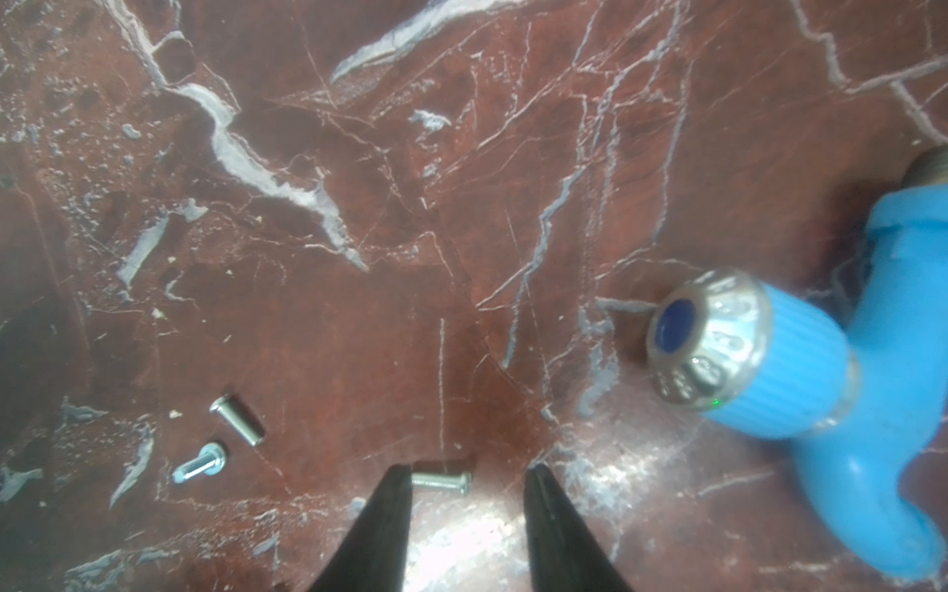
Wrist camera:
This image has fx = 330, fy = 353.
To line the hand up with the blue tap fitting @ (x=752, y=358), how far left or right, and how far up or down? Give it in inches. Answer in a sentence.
To line the gripper up with the blue tap fitting @ (x=752, y=358), it should move 2.6 inches right and 1.6 inches up.
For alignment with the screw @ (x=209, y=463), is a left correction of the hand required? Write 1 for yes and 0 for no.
1
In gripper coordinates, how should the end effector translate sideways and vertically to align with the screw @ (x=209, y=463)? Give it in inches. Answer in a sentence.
To line the gripper up with the screw @ (x=209, y=463) in its own frame, it should move 4.0 inches left and 1.0 inches down.
